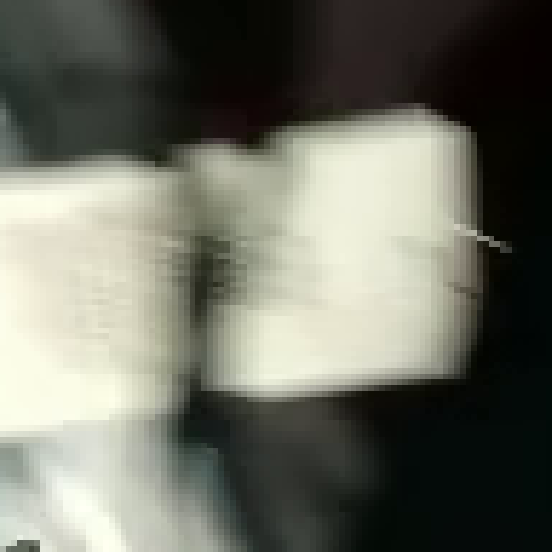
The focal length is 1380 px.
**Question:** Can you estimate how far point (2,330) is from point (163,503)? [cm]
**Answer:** 4.9

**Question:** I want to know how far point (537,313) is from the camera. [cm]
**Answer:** 26.7

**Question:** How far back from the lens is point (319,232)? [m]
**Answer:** 0.253

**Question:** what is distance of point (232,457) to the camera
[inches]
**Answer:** 10.6

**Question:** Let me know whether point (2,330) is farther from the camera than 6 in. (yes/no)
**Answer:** Yes

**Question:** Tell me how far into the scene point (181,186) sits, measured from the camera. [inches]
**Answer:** 9.7

